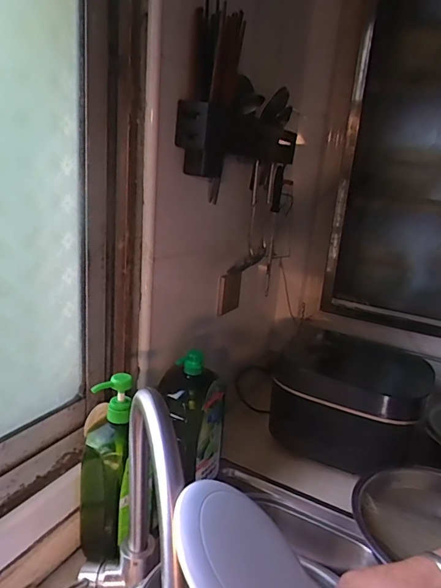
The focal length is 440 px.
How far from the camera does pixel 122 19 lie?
23.71 inches

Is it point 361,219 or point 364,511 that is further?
point 361,219

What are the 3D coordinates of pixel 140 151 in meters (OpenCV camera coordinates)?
(-0.118, -0.210, 0.646)

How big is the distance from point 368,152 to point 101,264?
0.680 meters

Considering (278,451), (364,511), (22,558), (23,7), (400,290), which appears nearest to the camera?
(23,7)

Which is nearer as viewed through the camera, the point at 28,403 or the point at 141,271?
the point at 28,403

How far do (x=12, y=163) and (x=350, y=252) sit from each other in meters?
0.796

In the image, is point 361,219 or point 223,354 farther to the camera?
point 361,219

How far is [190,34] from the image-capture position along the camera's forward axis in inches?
24.66

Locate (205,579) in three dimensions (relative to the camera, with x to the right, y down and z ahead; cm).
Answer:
(-0.9, 17.5, 26.8)

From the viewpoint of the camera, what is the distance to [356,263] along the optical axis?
1.070m

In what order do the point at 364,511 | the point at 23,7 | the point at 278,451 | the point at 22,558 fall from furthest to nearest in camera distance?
the point at 278,451
the point at 364,511
the point at 22,558
the point at 23,7

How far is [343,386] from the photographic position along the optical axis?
77.7 cm

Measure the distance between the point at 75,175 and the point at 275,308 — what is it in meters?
0.775

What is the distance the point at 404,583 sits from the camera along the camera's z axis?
33.0cm

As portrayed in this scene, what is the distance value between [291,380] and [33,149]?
0.567 meters

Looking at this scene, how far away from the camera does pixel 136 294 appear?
702 mm

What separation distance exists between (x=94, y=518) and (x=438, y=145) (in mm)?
964

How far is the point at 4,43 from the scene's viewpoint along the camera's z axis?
48.4cm

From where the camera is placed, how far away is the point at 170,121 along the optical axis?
668mm

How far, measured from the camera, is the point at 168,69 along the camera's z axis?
0.630m

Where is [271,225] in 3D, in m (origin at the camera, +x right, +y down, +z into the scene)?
(0.107, -0.144, 0.924)

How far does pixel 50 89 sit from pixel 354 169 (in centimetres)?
70.2
